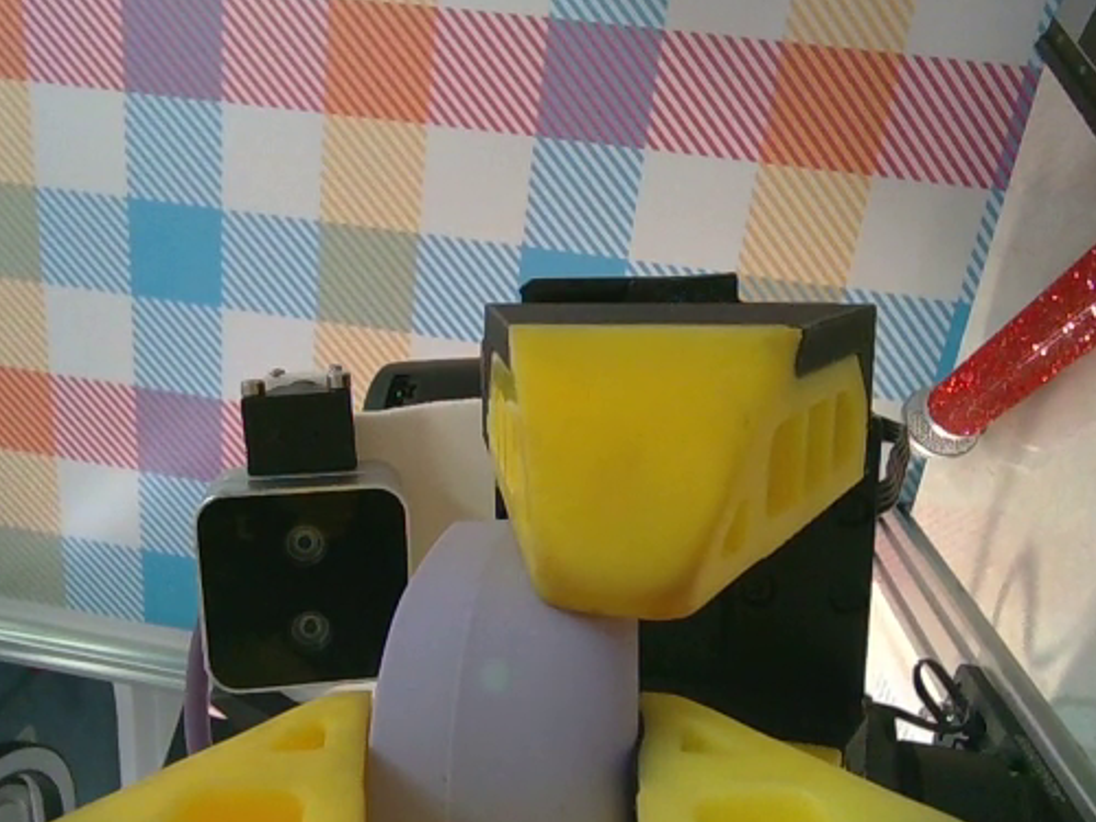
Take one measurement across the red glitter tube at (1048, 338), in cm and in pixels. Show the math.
True span ~ 3.7 cm
Opposite edges: (1027, 310), (1068, 364)
Apparent span = sqrt((1068 - 1027)**2 + (364 - 310)**2) = 68 px
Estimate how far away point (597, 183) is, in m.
0.688
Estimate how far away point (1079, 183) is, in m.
0.500
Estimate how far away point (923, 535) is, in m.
0.664
